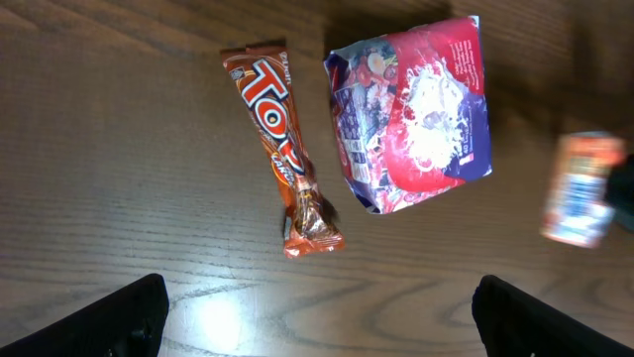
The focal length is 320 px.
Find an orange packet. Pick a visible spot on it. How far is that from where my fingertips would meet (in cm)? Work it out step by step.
Where the fingertips would meet: pixel (316, 293), depth ≈ 9.5 cm
Orange packet: pixel (256, 65), depth ≈ 23.4 cm
Forward = object depth - fingertip depth = 23.4 - 9.5 = 13.9 cm
Right of the fingertips ≈ -4.5 cm
Down from the fingertips ≈ -11.6 cm
Straight-line distance = √(forward² + right² + down²) = √(13.9² + (-4.5)² + (-11.6)²) = 18.7 cm
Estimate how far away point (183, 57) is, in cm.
23.9
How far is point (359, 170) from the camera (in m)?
0.24
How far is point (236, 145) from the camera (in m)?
0.26
